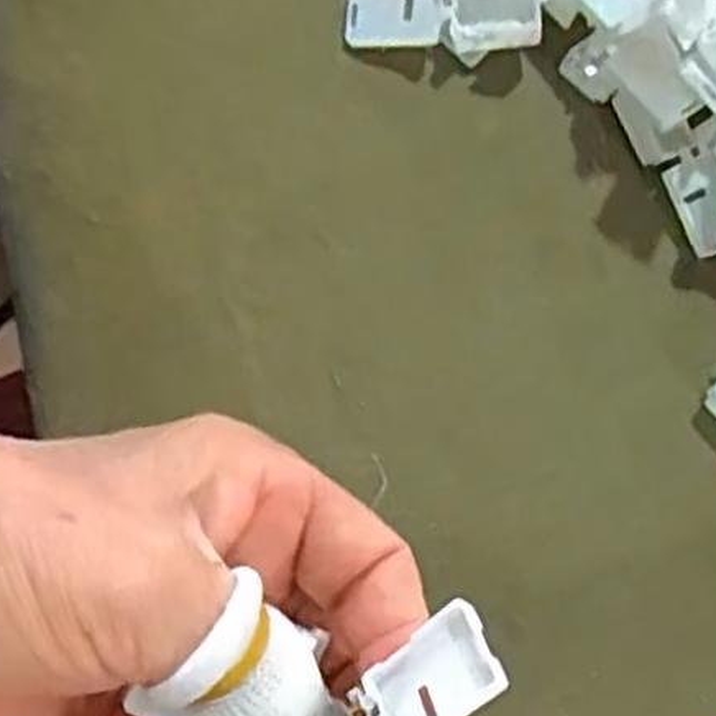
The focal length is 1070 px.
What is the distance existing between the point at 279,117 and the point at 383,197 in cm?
3.8

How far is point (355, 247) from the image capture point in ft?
0.998

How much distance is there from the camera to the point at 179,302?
29.5 centimetres

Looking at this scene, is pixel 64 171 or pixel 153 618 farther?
pixel 64 171

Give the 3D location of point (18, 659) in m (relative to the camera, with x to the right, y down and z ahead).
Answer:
(-0.057, 0.050, 0.174)

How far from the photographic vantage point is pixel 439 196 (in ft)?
1.012

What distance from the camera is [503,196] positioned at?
0.309 meters

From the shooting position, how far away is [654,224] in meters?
0.314

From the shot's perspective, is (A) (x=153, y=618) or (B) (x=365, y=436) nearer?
(A) (x=153, y=618)

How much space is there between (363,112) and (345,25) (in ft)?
0.086

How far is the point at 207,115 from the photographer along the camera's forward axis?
0.309m

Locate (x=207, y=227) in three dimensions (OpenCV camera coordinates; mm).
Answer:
(-43, -37, 301)

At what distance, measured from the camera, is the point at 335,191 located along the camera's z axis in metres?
0.307

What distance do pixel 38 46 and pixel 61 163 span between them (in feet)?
0.124

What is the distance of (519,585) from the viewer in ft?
0.921

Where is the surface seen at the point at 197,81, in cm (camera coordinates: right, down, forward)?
(-4.7, -8.0, 31.1)

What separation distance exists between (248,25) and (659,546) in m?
0.190

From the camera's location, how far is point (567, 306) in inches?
12.01

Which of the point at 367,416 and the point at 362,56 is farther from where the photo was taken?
the point at 362,56

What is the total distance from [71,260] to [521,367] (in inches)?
5.05

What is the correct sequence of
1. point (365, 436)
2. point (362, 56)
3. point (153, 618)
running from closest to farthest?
point (153, 618)
point (365, 436)
point (362, 56)

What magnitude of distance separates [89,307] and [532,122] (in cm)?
13.8

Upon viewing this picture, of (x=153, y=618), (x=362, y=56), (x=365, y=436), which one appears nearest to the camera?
(x=153, y=618)
